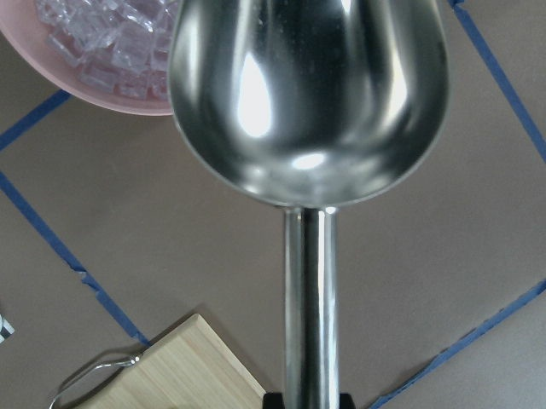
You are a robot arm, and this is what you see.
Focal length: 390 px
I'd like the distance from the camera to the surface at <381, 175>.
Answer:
Estimated at 13.7 centimetres.
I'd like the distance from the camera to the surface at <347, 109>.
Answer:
Estimated at 13.5 centimetres.
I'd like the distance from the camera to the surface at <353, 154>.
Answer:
Estimated at 13.5 centimetres.
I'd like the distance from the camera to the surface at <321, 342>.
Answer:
Estimated at 11.1 centimetres.
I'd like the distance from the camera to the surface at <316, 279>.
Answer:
Estimated at 11.0 centimetres.
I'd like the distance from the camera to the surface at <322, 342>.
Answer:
Estimated at 11.1 centimetres.
